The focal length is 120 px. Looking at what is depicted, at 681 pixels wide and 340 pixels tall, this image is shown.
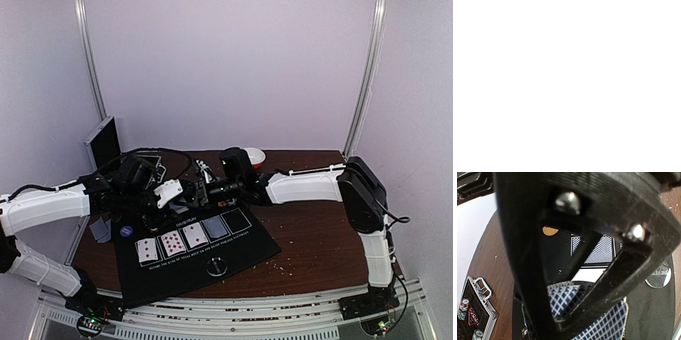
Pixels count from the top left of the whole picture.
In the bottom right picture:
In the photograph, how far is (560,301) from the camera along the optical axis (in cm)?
6.2

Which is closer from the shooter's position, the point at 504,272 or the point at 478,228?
the point at 504,272

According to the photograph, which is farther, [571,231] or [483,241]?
[483,241]

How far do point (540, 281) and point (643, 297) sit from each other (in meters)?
0.228

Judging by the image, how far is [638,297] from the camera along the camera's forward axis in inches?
7.80

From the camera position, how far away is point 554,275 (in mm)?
255

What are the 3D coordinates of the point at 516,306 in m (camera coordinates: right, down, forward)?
(-0.139, 0.117, 0.256)

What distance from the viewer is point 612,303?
4.6 centimetres

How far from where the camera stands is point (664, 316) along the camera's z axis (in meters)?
0.167

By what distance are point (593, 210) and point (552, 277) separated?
0.773 ft

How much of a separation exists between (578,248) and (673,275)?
23.0cm

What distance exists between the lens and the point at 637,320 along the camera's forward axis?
18.5cm

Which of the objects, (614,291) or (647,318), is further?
(647,318)

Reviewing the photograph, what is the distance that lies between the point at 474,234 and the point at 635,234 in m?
0.558

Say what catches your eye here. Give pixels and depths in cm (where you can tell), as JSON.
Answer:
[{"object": "metal chip case", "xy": [478, 306]}, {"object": "orange disc", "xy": [549, 231]}, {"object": "blue-checked deck", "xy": [562, 299], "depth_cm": 6.2}]

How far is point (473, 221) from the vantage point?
347 millimetres

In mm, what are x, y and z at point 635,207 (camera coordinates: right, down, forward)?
(18, -15, 29)

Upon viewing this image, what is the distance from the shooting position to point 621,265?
44mm
